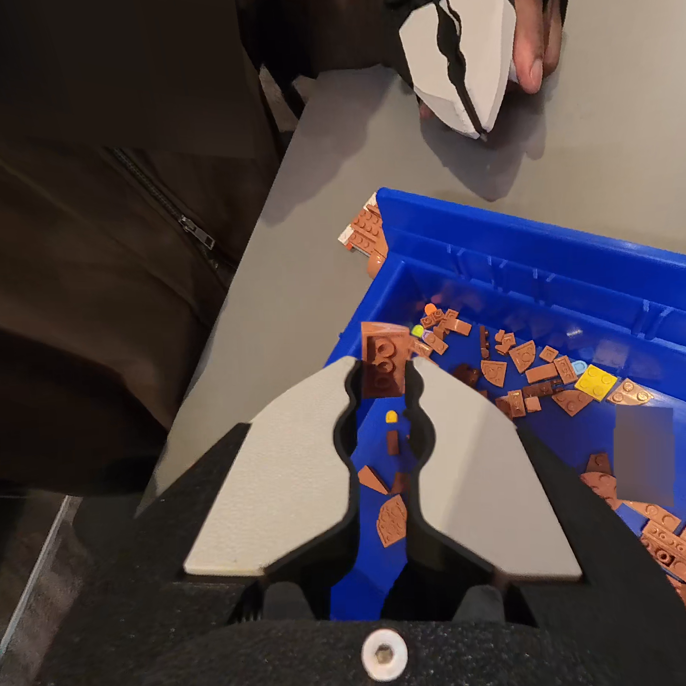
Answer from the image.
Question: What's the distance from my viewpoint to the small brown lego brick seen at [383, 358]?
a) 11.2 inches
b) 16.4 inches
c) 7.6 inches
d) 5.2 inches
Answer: d) 5.2 inches

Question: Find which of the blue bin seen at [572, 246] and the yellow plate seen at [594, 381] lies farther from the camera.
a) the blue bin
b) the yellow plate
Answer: b) the yellow plate

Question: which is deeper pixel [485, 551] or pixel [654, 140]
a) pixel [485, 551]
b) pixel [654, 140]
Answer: b) pixel [654, 140]

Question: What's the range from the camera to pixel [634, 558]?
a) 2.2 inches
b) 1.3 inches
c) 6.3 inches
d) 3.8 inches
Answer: a) 2.2 inches

